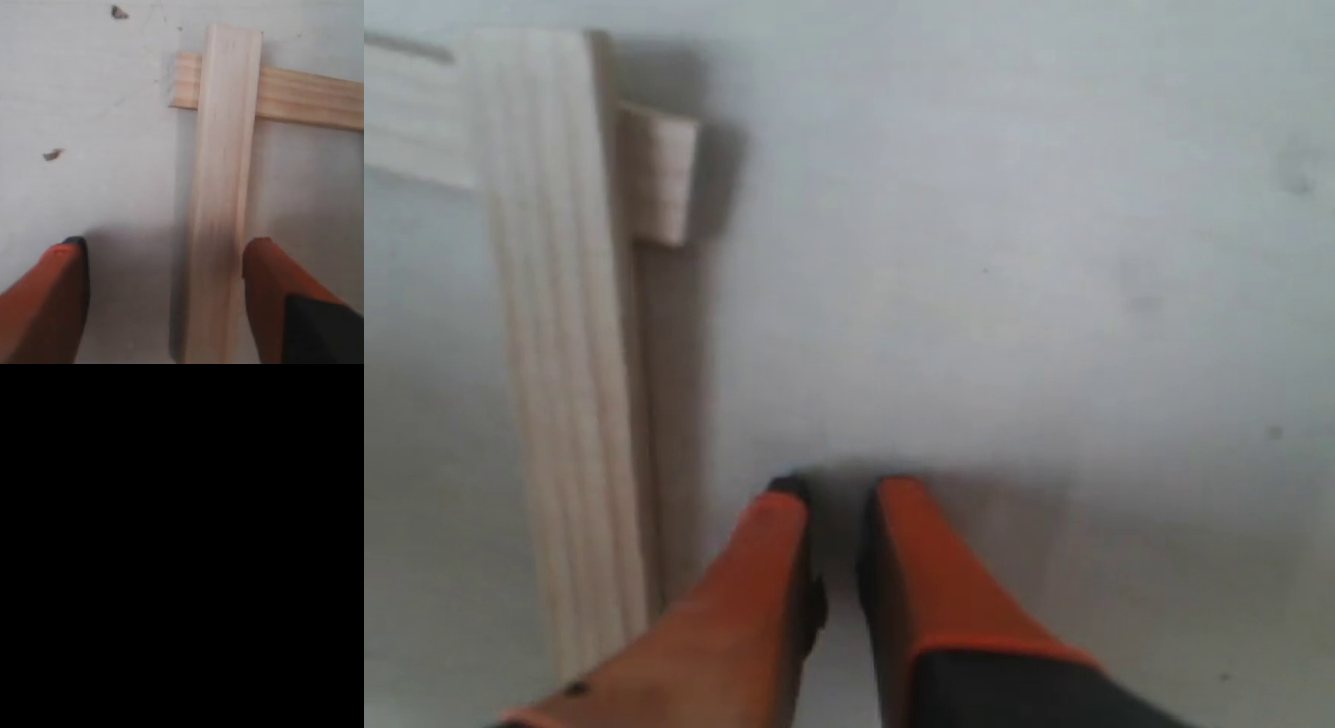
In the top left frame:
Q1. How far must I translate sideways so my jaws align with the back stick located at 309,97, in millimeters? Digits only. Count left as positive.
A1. -52

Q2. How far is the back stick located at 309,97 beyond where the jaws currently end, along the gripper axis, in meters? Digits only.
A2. 0.051

